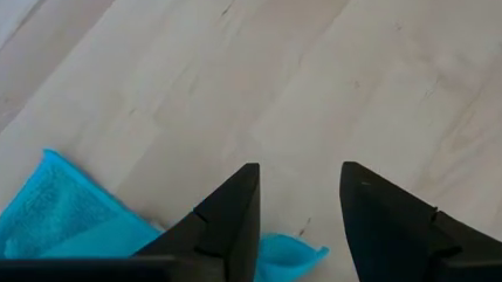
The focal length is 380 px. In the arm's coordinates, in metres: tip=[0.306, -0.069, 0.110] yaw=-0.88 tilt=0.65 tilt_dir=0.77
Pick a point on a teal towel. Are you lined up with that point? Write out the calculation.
Teal towel: pixel (64, 220)
Spot straight below the gripper: (292, 210)
Offset right in the picture ≈ -0.142 m
Offset up in the picture ≈ -0.006 m
Picture right, in the arm's axes = (cos(yaw), sin(yaw)) = (cos(-0.88), sin(-0.88)) = (0.637, -0.771)
Picture up, in the arm's axes = (-sin(yaw), cos(yaw)) = (0.771, 0.637)
Move = offset right × picture right + offset up × picture up = -0.142 × (0.637, -0.771) + (-0.006) × (0.771, 0.637) = (-0.095, 0.106) m
Goal = tip + move = (0.306, -0.069) + (-0.095, 0.106) = (0.211, 0.037) m
Length of the move = √((-0.095)² + 0.106²) = 0.142 m
Lined up (within 0.02 m)? 0.142 ≥ 0.02, so no
